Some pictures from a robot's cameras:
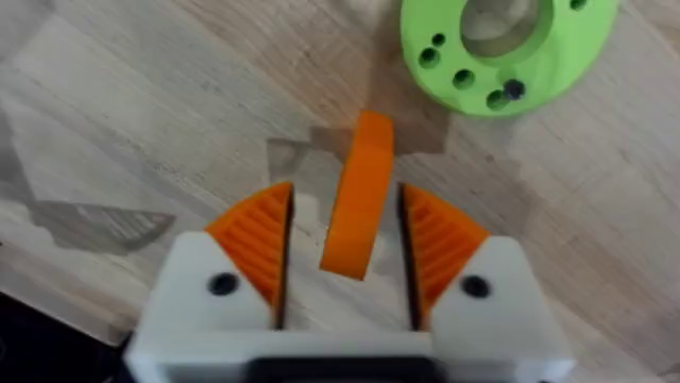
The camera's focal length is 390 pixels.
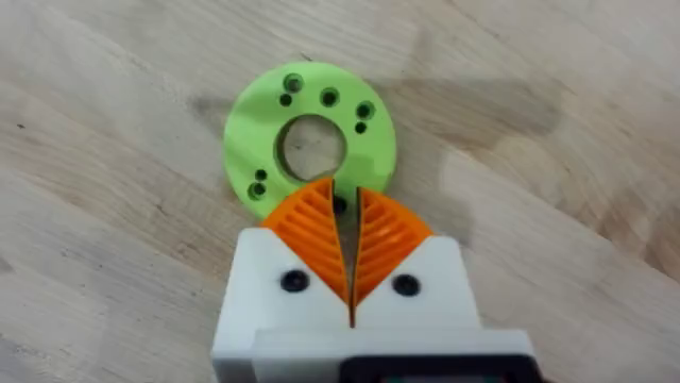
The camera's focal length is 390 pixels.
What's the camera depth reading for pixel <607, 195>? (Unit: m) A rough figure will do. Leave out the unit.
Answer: 0.23
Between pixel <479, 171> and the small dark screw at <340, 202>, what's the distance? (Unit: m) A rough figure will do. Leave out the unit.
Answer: 0.09
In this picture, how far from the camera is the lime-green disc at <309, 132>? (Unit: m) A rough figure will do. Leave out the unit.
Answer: 0.22
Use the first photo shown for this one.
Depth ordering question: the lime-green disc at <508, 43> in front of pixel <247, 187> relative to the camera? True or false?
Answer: True.
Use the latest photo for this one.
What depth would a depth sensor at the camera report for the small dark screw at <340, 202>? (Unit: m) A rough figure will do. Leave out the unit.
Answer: 0.21
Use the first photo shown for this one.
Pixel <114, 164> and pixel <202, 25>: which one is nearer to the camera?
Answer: pixel <202, 25>
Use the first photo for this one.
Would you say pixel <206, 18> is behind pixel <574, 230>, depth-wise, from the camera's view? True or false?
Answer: False.
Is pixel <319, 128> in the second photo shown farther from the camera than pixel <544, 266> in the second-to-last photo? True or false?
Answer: False.
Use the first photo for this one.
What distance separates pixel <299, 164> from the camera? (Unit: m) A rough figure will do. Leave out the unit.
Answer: 0.24
